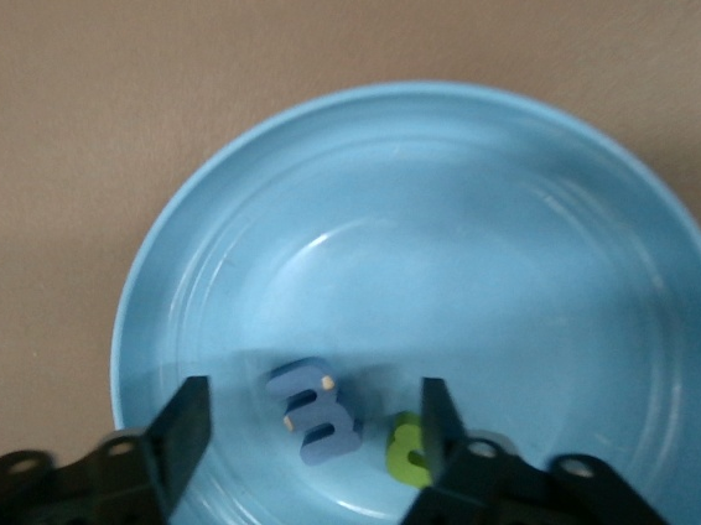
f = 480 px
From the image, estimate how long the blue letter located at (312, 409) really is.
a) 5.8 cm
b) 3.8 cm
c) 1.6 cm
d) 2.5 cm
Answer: b)
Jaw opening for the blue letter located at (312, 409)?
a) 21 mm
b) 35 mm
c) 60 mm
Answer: a)
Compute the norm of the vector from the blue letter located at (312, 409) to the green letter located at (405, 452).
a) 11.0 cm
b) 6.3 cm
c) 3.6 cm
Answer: c)
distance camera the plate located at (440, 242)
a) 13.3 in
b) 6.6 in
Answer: b)
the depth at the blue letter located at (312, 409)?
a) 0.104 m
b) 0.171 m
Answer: b)
